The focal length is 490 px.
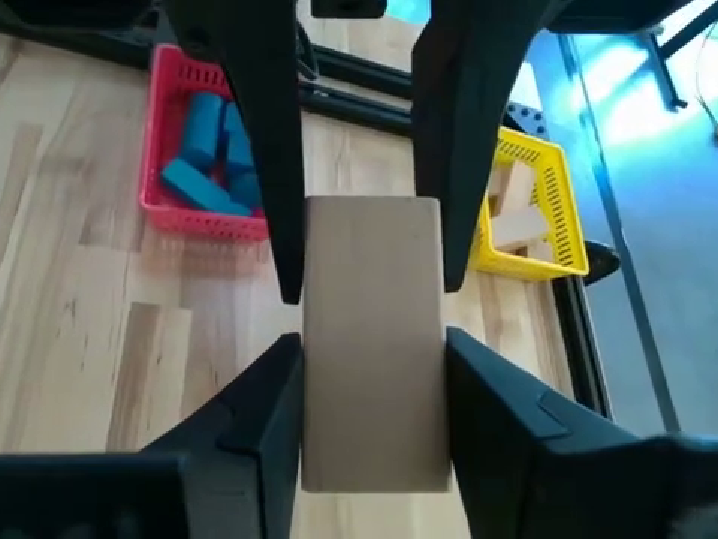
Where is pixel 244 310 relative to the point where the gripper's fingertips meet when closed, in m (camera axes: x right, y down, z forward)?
(-0.092, 0.013, 0.266)

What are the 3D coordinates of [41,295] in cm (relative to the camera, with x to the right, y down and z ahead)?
(-21.9, 1.8, 31.7)

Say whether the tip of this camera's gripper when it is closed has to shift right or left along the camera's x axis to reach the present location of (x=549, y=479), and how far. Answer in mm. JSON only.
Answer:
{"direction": "right", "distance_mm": 20}

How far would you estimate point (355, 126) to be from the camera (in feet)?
1.649

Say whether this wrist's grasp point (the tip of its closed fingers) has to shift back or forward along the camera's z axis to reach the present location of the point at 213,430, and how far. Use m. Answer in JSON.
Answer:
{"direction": "back", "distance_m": 0.047}

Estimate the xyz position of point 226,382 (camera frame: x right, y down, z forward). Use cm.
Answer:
(-9.7, 8.3, 34.8)

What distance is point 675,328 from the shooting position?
197.2 cm

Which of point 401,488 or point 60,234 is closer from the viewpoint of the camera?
point 401,488

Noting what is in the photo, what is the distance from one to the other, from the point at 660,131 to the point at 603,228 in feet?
2.944

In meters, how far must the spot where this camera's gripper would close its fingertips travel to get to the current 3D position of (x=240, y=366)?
0.269

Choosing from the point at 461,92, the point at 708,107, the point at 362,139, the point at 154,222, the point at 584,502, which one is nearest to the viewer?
the point at 584,502

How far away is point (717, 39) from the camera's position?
319.7 centimetres

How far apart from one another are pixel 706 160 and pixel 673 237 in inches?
27.29

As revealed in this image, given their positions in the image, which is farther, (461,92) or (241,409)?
(461,92)

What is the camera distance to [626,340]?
1.830 m

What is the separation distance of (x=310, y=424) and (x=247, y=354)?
0.278m

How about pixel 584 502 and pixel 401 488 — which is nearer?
pixel 584 502

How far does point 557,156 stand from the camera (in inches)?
21.01

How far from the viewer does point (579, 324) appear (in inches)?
19.75

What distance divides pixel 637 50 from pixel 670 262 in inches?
54.94

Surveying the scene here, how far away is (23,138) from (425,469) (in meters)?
0.399

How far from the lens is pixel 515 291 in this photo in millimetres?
503

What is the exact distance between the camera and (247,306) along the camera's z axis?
14.87 inches

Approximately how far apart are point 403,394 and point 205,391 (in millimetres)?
274

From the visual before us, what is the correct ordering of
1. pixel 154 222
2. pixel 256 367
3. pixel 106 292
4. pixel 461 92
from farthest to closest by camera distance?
pixel 154 222, pixel 106 292, pixel 461 92, pixel 256 367

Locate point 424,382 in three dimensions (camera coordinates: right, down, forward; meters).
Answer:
(0.013, 0.023, 0.101)

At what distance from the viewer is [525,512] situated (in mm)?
64
